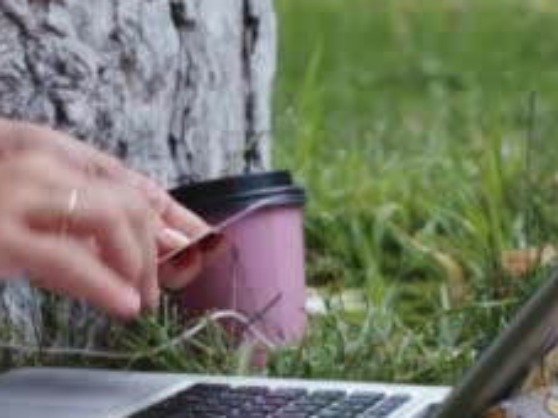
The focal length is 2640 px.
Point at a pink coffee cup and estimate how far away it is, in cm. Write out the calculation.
Position in the image: (251, 256)
Opposite edges: (242, 175), (261, 360)
Apparent size = √((261 - 242)² + (360 - 175)²) = 186 px
True size ≈ 10.3 cm
Distance from the camera = focal length × true size / apparent size = 2640 × 10.3 / 186 = 146.2 cm
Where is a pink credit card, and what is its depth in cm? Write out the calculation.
Position in the image: (215, 229)
Opposite edges: (158, 261), (276, 200)
Apparent size = √((276 - 158)² + (261 - 200)²) = 133 px
True size ≈ 6.3 cm
Distance from the camera = focal length × true size / apparent size = 2640 × 6.3 / 133 = 125.1 cm
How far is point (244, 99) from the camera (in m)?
1.631
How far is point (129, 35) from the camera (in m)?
1.545
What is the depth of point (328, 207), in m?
1.867
